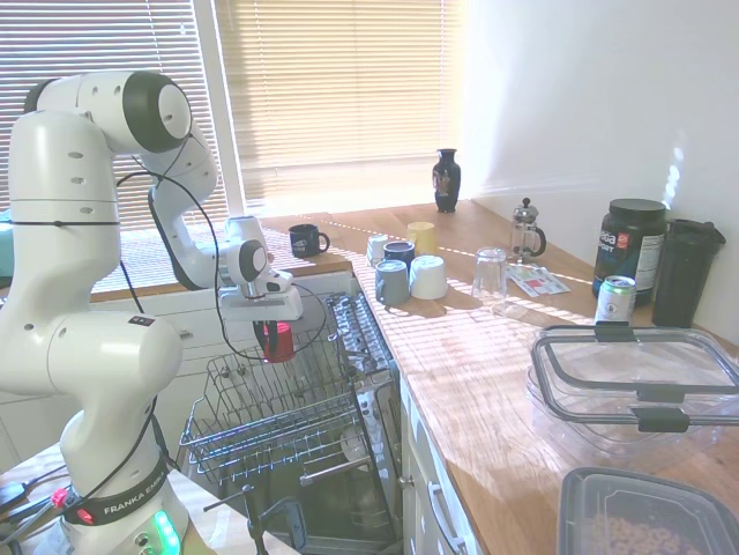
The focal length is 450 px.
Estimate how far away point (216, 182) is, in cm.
77.7
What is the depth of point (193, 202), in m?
0.787
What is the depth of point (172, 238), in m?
0.865
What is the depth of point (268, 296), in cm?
105.8
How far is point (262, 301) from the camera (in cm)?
107.3
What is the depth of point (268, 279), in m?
1.039
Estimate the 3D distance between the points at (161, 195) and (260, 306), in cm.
37.1
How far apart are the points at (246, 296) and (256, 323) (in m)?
0.082
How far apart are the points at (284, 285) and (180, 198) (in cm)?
33.7
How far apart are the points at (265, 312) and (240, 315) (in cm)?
6.5
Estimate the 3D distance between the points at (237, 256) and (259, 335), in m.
0.274
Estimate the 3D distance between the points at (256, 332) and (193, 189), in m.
0.454
